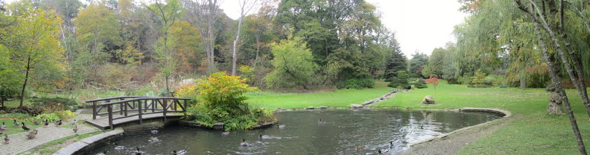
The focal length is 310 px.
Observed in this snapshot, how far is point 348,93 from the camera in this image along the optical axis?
29.4 metres

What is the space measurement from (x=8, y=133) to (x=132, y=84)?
19.3m

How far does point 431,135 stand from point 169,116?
9.99 m

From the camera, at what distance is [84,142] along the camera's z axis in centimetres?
817

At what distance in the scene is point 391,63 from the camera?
4816 cm

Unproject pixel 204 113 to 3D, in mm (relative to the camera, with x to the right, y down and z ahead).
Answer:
(-3608, 1430, 12453)

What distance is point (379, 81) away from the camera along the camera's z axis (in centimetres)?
4819

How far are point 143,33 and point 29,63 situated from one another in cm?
3050

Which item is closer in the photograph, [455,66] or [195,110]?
[195,110]

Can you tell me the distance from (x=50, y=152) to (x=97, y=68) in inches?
964

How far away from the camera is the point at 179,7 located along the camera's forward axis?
18469 mm

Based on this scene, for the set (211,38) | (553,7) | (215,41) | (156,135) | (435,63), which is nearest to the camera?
(553,7)

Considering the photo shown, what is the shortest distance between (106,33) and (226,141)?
33.1 meters

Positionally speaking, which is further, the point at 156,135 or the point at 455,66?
the point at 455,66

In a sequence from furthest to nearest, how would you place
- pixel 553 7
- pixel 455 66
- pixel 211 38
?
1. pixel 211 38
2. pixel 455 66
3. pixel 553 7

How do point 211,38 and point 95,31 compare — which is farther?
point 95,31

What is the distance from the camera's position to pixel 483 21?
40.1ft

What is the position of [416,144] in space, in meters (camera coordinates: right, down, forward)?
(3.24, 1.79, 8.27)

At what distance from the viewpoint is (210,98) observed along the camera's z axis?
1231cm

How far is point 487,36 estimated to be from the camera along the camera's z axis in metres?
12.3

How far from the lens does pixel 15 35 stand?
951 cm

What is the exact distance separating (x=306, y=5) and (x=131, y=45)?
20808 millimetres

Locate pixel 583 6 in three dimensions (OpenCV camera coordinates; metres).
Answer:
(8.62, -2.11, 9.28)
